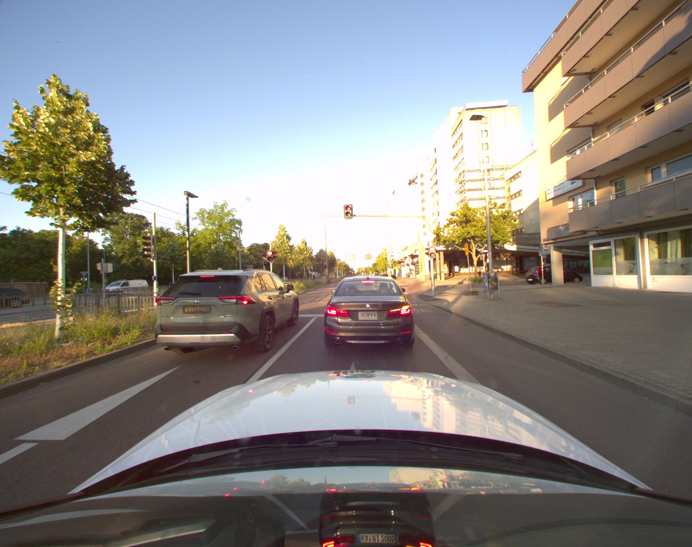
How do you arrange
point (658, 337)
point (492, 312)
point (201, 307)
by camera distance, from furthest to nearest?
point (492, 312)
point (658, 337)
point (201, 307)

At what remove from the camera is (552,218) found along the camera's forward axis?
56.4 ft

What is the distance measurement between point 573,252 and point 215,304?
45426 mm

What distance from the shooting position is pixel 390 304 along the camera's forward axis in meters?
4.62

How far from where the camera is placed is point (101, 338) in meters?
5.79

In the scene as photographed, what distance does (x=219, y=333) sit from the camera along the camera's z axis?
14.3 ft

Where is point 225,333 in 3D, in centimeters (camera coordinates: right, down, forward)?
(-209, 101, 431)

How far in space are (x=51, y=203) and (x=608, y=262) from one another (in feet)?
72.6

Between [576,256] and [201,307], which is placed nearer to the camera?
[201,307]

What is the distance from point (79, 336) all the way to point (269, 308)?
15.7 feet

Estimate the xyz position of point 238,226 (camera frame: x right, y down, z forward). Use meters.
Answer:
(-31.41, -12.61, 72.53)

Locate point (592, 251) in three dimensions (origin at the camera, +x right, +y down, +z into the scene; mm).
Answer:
(13557, -1134, 14555)

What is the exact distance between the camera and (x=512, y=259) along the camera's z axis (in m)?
46.2

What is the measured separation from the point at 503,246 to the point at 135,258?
65.9 m

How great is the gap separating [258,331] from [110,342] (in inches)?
139

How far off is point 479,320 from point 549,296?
671 cm

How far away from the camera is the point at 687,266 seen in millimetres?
10418

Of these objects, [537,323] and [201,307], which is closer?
[201,307]

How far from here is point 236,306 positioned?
4435 mm

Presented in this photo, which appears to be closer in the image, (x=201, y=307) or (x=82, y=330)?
(x=201, y=307)

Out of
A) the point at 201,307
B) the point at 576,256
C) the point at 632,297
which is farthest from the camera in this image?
the point at 576,256

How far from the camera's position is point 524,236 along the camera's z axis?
40.4m

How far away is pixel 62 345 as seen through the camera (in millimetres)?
5386
